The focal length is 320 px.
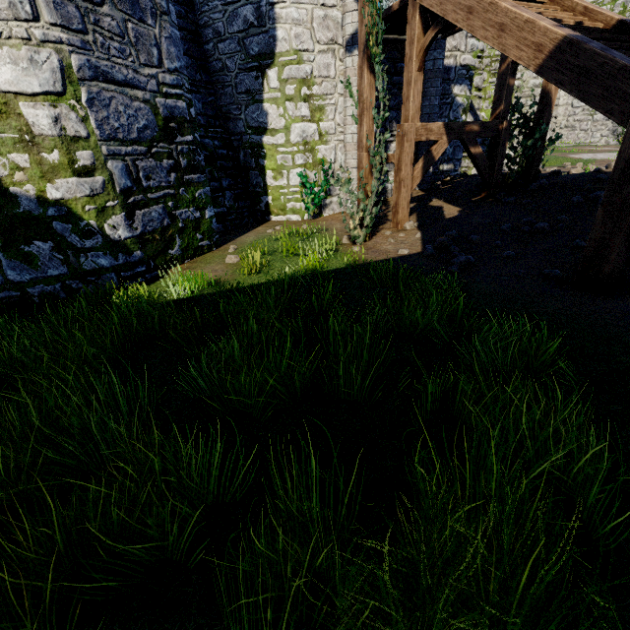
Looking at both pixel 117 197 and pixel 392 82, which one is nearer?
pixel 117 197

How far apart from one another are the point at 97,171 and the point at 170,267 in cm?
218

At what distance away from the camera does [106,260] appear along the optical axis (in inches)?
229

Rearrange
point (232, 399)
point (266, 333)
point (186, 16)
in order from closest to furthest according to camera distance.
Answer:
point (232, 399), point (266, 333), point (186, 16)

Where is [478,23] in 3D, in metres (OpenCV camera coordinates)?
(2.89, -5.14, 5.55)

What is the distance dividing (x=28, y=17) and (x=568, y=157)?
2380 centimetres

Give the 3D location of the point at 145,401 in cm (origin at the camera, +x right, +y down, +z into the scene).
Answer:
(-157, 79, 291)

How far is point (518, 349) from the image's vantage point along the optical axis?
3.23m

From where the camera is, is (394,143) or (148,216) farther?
(394,143)

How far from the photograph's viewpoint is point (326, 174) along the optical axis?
35.3ft

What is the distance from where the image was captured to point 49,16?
4457 millimetres

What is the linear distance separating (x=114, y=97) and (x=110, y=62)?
517 millimetres

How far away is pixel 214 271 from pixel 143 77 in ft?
12.2

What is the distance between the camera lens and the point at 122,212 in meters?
5.79

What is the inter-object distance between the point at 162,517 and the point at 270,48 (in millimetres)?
11393

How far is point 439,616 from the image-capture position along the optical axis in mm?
1274

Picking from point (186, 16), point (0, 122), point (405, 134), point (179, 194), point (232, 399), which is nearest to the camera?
point (232, 399)

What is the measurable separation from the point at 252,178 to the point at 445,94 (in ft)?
24.6

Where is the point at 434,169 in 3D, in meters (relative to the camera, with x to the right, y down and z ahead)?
(4.67, -5.66, 12.29)

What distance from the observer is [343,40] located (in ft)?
30.1

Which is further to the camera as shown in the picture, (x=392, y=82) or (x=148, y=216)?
(x=392, y=82)

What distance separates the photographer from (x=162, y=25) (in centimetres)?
602

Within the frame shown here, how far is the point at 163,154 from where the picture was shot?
6.42 meters
